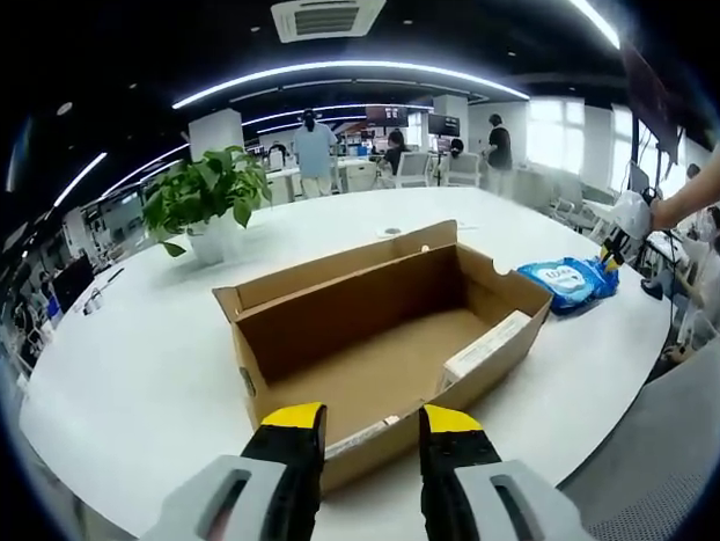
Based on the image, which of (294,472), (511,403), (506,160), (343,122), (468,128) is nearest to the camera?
(294,472)

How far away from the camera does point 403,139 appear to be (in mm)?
2513

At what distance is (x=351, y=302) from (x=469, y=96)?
6042 millimetres

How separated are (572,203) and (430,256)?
9.489 ft

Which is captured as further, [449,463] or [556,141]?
[556,141]

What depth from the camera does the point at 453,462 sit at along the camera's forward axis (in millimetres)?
56

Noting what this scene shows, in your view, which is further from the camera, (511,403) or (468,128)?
(468,128)

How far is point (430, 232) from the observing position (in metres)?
0.375

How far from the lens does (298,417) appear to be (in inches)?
3.44

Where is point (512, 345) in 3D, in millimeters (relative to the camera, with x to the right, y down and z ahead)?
(133, 64, 176)

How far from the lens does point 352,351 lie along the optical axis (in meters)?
0.278

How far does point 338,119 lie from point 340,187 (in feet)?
11.442

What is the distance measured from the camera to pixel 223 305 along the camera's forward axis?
21.2 centimetres

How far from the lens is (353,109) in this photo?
5.071m

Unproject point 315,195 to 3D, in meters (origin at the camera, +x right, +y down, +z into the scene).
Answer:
(-0.539, -0.909, 2.811)

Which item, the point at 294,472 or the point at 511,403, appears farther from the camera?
the point at 511,403

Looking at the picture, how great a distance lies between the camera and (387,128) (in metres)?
2.802

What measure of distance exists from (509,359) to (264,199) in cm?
65.3

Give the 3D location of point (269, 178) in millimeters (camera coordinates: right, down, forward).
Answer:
(-1168, -1188, 2829)

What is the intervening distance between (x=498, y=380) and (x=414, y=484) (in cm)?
13.7

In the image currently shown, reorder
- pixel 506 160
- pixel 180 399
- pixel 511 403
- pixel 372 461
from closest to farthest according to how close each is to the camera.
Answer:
pixel 372 461 < pixel 511 403 < pixel 180 399 < pixel 506 160

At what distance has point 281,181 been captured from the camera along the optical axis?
2889 millimetres

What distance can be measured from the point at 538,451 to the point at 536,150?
492.3 cm
